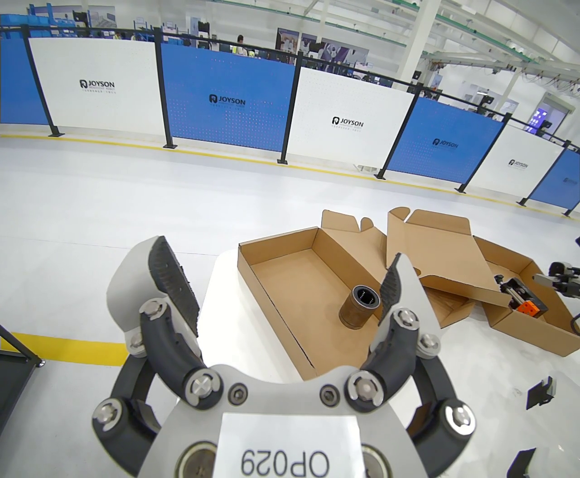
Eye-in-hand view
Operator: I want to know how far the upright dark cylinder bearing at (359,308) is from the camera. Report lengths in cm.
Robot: Maybe 36.5 centimetres.
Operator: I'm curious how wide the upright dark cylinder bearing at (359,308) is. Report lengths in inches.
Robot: Close to 1.9 inches.
